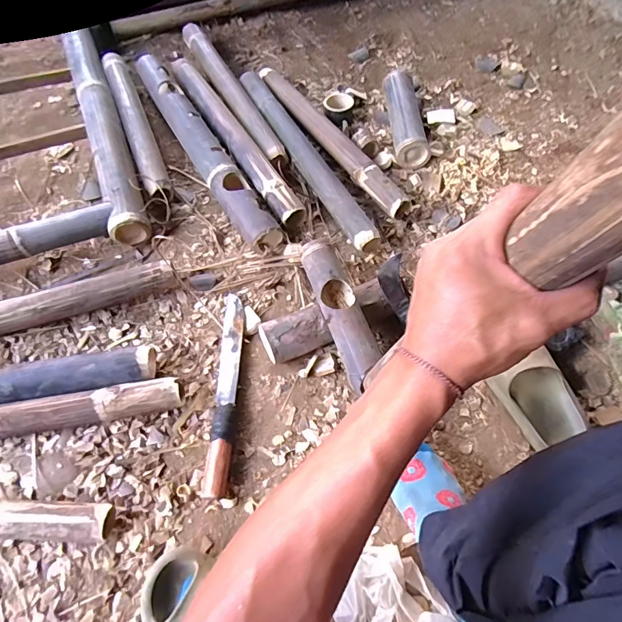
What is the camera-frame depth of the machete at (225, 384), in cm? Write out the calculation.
Edges: (239, 298), (212, 499)
Actual span across the line of sight ≈ 33.8 cm
Span in the image = √((239 − 212)² + (499 − 298)²) = 203 px
Focal length ≈ 410 px
Distance from the camera = focal length × actual span ÷ span in the image = 410 × 33.8 ÷ 203 = 68.3 cm
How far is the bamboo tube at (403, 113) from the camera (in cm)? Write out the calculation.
Edges: (392, 71), (417, 169)
Actual span across the line of sight ≈ 24.4 cm
Span in the image = √((417 − 392)² + (169 − 71)²) = 101 px
Distance from the camera = focal length × actual span ÷ span in the image = 410 × 24.4 ÷ 101 = 99.0 cm
